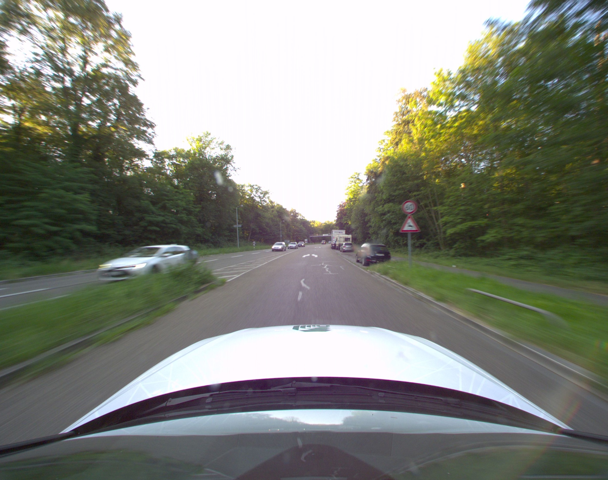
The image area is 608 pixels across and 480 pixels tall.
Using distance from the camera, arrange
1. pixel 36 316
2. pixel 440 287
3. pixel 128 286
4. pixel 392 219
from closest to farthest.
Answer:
pixel 36 316 → pixel 128 286 → pixel 440 287 → pixel 392 219

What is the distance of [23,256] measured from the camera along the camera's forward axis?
14708mm

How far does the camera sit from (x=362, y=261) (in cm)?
1524

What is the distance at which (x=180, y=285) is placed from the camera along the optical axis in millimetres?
6702

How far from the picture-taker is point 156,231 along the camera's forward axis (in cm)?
2649

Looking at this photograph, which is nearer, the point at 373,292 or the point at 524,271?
the point at 373,292

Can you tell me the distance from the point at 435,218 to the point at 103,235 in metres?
31.0

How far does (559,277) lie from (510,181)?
816 centimetres

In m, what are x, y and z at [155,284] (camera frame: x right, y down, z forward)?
(-3.76, 1.11, 5.60)

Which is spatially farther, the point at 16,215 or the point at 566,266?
the point at 16,215

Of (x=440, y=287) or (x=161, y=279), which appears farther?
(x=440, y=287)

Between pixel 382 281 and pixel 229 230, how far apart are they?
4661 centimetres

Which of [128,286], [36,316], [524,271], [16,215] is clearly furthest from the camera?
[16,215]

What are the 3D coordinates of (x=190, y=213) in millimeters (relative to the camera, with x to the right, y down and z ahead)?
(-15650, -3351, 30238)

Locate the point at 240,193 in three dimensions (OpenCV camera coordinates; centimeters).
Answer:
(-1249, -818, 4162)

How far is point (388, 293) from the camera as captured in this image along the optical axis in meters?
6.54

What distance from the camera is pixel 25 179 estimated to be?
54.0 ft

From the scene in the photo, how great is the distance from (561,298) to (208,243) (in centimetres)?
4066

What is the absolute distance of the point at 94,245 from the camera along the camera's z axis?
20.8m

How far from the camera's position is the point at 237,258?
73.2ft

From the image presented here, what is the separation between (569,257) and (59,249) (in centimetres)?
3092

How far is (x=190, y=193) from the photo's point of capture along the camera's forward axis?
102 ft

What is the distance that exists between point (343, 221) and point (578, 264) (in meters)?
47.4
